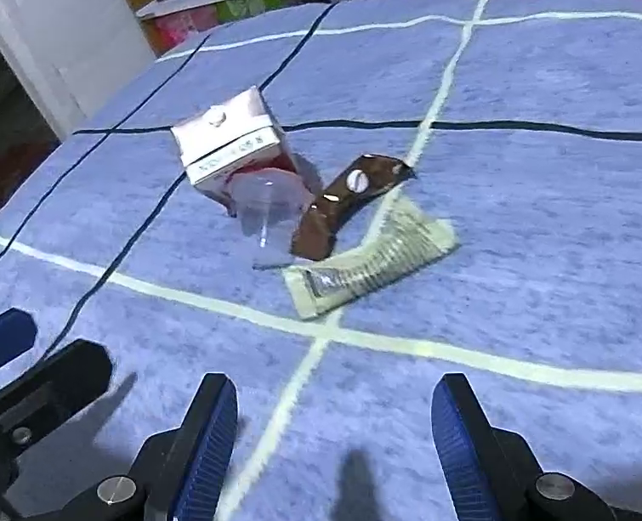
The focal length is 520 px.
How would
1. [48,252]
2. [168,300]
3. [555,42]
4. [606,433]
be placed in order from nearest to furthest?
[606,433]
[168,300]
[555,42]
[48,252]

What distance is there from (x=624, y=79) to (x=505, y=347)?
21.1cm

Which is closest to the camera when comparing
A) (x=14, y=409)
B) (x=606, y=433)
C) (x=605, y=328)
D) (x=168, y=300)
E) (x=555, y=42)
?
(x=14, y=409)

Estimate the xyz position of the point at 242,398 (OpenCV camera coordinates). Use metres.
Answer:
(-0.034, 0.060, 0.223)

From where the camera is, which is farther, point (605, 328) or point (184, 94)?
point (184, 94)

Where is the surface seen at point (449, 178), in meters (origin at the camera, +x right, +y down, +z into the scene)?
(0.068, -0.044, 0.271)

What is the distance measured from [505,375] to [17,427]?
166 millimetres

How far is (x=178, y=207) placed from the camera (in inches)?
13.61

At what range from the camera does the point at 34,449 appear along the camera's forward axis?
0.237 meters

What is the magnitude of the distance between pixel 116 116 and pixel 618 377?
0.518m

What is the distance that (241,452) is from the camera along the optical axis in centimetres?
20.4

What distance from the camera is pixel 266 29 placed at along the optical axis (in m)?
0.532

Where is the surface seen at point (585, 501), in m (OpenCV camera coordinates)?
(0.042, 0.039, 0.070)

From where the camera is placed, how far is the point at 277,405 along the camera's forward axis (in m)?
0.214

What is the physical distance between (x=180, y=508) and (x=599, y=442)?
0.475ft

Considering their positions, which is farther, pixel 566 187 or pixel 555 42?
pixel 555 42

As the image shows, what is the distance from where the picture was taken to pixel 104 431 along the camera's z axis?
0.234 metres

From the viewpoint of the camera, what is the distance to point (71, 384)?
139mm

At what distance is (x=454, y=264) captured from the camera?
0.757 ft

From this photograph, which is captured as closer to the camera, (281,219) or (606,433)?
(606,433)

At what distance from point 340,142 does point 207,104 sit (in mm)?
174

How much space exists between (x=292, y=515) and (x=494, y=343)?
0.102 meters

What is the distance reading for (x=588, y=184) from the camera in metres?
0.235
